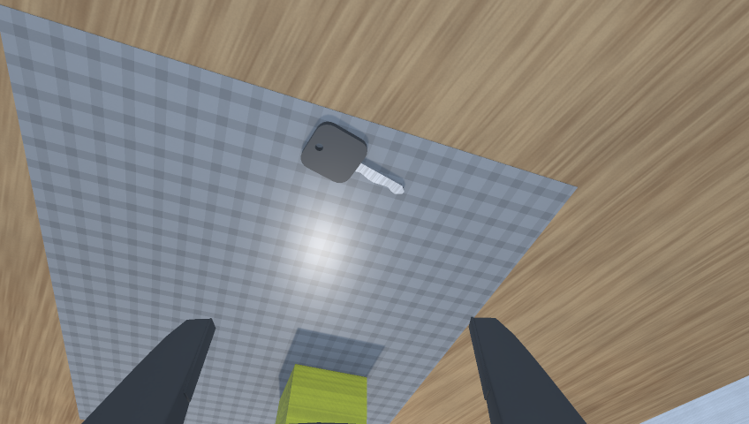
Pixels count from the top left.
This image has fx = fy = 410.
forward reach from the gripper tips to the spot at (x=404, y=244): 89 mm
TCP approach distance the key near (x=342, y=156): 86 mm
the spot at (x=408, y=64) distance along gripper axis: 90 mm
gripper lateral delta to the spot at (x=404, y=244): 29 mm to the right
TCP advance needed to reach the spot at (x=234, y=382): 88 mm
the spot at (x=234, y=382) L/R of the jaws: left
the spot at (x=408, y=64) horizontal offset from tool tip: 26 mm to the right
